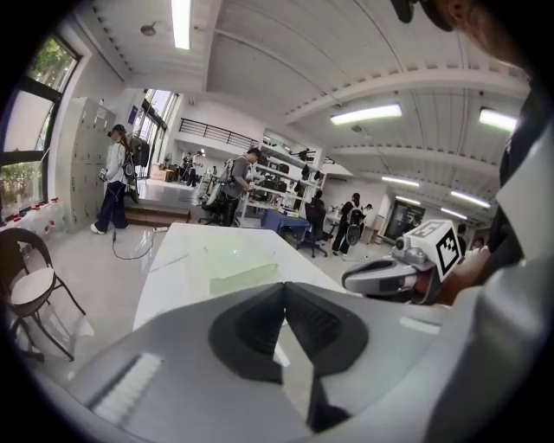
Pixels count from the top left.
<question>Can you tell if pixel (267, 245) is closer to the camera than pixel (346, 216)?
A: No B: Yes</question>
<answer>B</answer>
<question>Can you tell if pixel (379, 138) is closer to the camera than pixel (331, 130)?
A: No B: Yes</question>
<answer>B</answer>
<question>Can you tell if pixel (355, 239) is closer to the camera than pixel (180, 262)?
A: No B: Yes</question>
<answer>A</answer>
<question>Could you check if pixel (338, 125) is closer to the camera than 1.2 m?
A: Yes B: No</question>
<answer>B</answer>
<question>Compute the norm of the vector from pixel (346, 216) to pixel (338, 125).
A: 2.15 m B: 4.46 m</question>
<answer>A</answer>
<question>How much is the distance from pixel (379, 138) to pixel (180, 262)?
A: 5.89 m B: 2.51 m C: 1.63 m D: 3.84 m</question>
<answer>D</answer>
